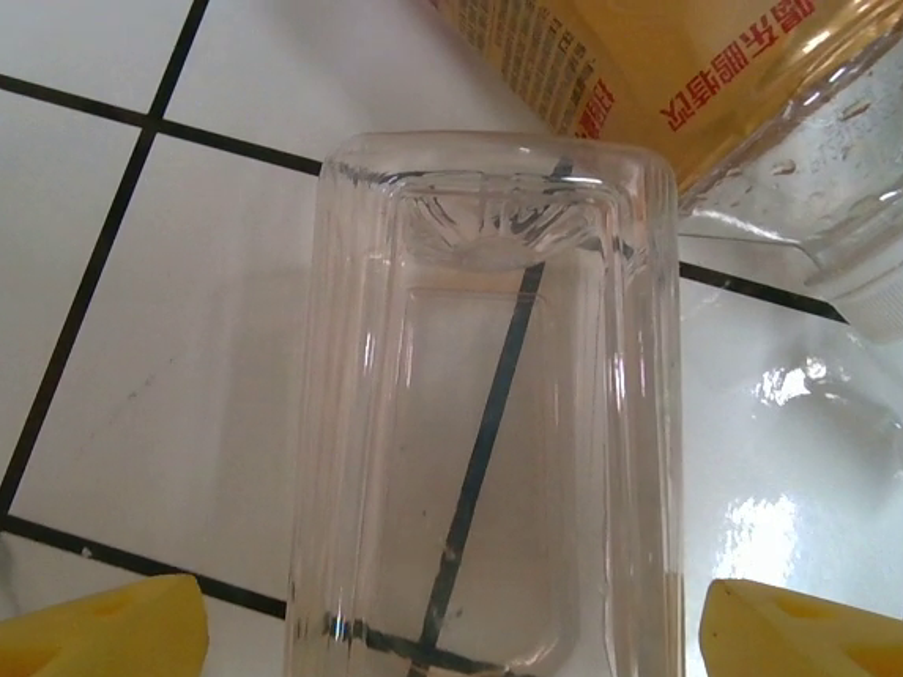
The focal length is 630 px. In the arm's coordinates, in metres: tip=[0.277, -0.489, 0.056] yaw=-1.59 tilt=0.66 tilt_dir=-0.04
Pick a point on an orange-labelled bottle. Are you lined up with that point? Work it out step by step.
Orange-labelled bottle: at (684, 65)
Going straight down, the gripper lands at: (449, 575)
Offset right in the image ≈ 0.035 m
Offset up in the image ≈ 0.083 m
Image right, in the arm's axes = (cos(yaw), sin(yaw)) = (cos(-1.59), sin(-1.59)) = (-0.019, -1.000)
Image up, in the arm's axes = (-sin(yaw), cos(yaw)) = (1.000, -0.019)
Move = offset right × image right + offset up × image up = 0.035 × (-0.019, -1.000) + 0.083 × (1.000, -0.019) = (0.082, -0.037) m
New position = tip + move = (0.277, -0.489) + (0.082, -0.037) = (0.359, -0.526) m
Length of the move = √(0.082² + (-0.037)²) = 0.090 m
Lined up (within 0.02 m)? 0.090 ≥ 0.02, so no
